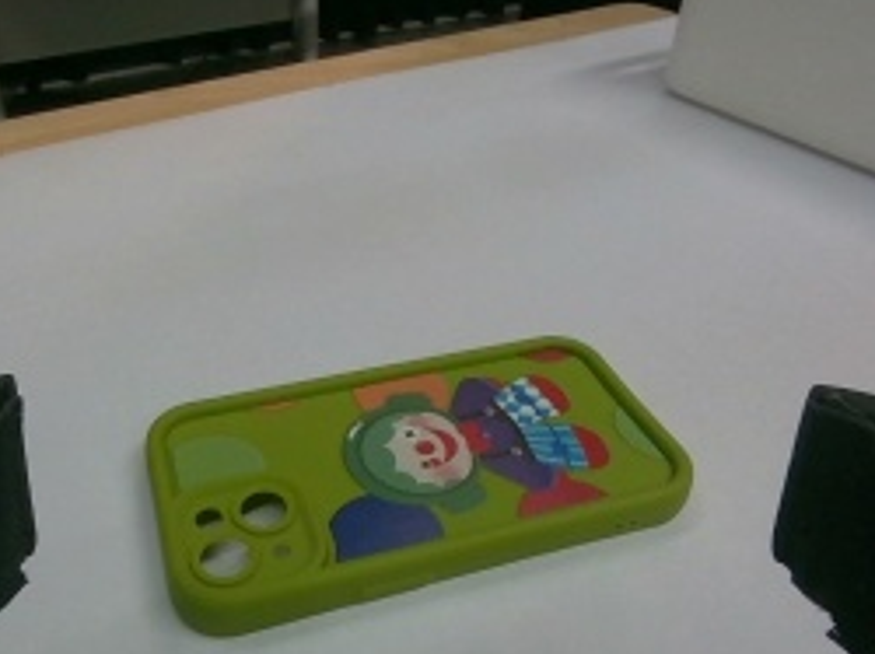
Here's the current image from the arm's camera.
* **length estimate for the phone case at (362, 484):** 15.0 cm
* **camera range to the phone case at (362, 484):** 21.2 cm
